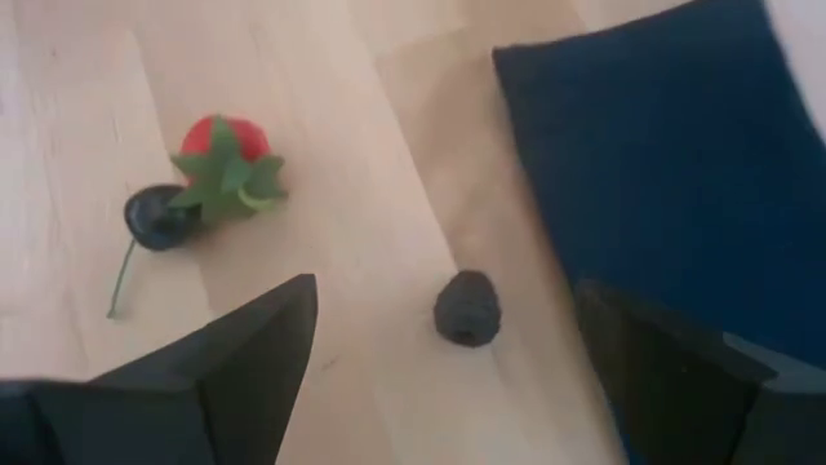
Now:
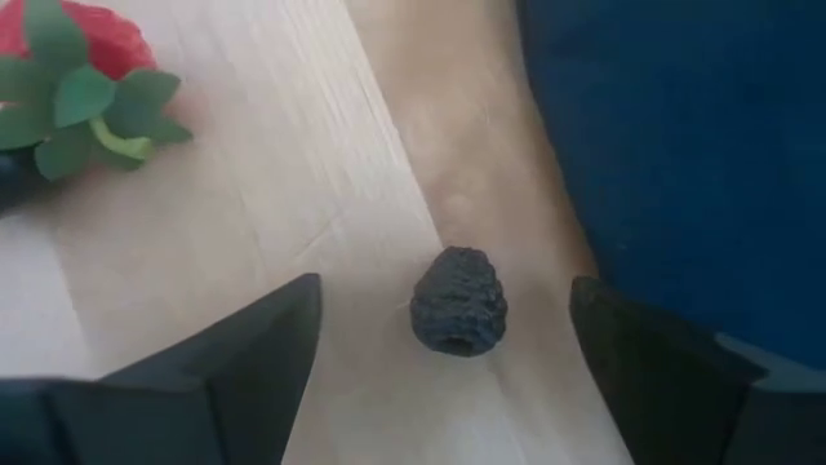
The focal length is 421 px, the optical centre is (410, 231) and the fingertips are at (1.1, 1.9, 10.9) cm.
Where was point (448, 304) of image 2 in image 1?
[459, 307]
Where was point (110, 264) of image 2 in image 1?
[234, 282]
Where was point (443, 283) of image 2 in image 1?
[456, 293]
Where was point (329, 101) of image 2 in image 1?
[378, 169]
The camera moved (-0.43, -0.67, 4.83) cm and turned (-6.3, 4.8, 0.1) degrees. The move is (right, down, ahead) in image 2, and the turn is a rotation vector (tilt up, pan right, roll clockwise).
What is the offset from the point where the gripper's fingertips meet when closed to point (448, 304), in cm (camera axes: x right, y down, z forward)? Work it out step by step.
In image 1: (459, 307)
Lens distortion: small
Corrected for the turn = (459, 307) rotated by (6.3, -4.8, -0.1) degrees = (423, 260)
Parallax in y = 260 − 304 = -44 px
Pixels from centre = 260 − 231 = 29 px
Depth = (focal length × move down − pixels from centre × move ahead) / parallax = (421 × (-0.67) − 29 × 4.83) / (-44) = (-282.07 − 140.07) / (-44) = -422.14 / (-44) = 9.6 cm
Right of the camera = (x − centre x) × depth / focal length = (448 − 410) × 9.6 / 421 = 0.9 cm
Down from the camera = (y − centre y) × depth / focal length = (304 − 231) × 9.6 / 421 = 1.7 cm
Offset = (right, down, depth) − fingertips = (0.9, 1.7, 9.6) − (1.1, 1.9, 10.9) = (-0.2, -0.2, -1.3) cm
Between the fingers? yes
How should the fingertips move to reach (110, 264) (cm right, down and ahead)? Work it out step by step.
In image 1: (234, 282)
Lens distortion: small
Corrected for the turn = (234, 282) rotated by (6.3, -4.8, -0.1) degrees = (193, 237)
Parallax in x = 193 − 110 = 83 px
Pixels from centre = 193 − 410 = -217 px
Depth = (focal length × move right − pixels from centre × move ahead) / parallax = (421 × (-0.43) − (-217) × 4.83) / 83 = (-181.03 − (-1048.11)) / 83 = 867.08 / 83 = 10.4 cm
Right of the camera = (x − centre x) × depth / focal length = (110 − 410) × 10.4 / 421 = -7.4 cm
Down from the camera = (y − centre y) × depth / focal length = (264 − 231) × 10.4 / 421 = 0.8 cm
Offset = (right, down, depth) − fingertips = (-7.4, 0.8, 10.4) − (1.1, 1.9, 10.9) = (-8.5, -1.1, -0.5) cm
Between the fingers? no
